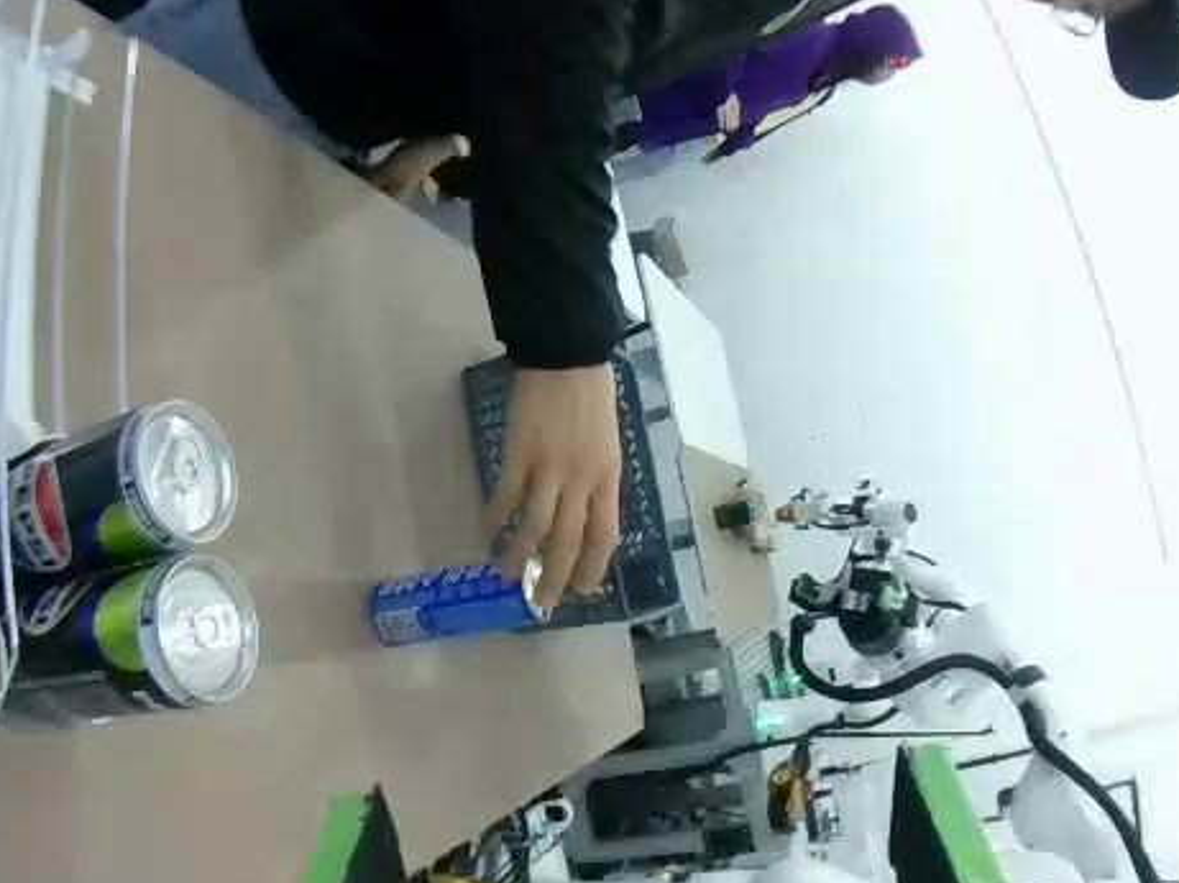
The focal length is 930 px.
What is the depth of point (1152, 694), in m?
3.556
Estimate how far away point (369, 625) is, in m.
0.673
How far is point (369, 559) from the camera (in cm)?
69.7
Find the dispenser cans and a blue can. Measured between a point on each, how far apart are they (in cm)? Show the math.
Dispenser cans: pixel (72, 502), depth ≈ 30.8 cm
Blue can: pixel (453, 602), depth ≈ 65.7 cm
Difference across the image ≈ 11.6 cm
Depth difference = 65.7 - 30.8 = 34.9 cm
Straight-line distance = √(difference across the image² + depth difference²) = √(11.6² + 34.9²) = 36.8 cm
